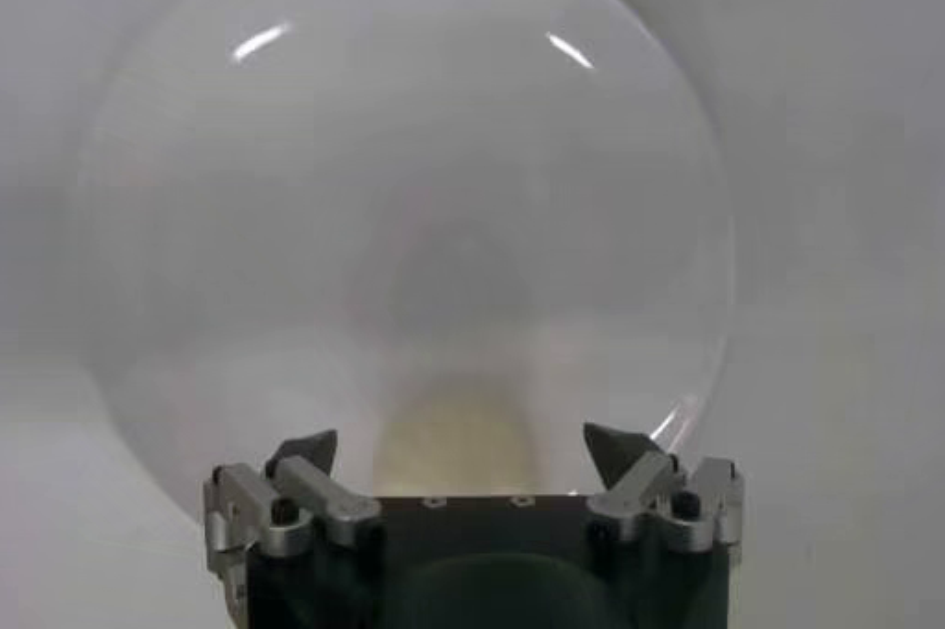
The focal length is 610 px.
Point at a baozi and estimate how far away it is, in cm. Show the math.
Location: (460, 412)
Endpoints: (379, 443), (534, 443)
Size in pixels = 534 − 379 = 155 px
Actual size ≈ 8.0 cm
Depth = focal length × actual size / size in pixels = 610 × 8.0 / 155 = 31.5 cm
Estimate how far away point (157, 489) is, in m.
0.30
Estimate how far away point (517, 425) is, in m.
0.32
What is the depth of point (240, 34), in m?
0.28
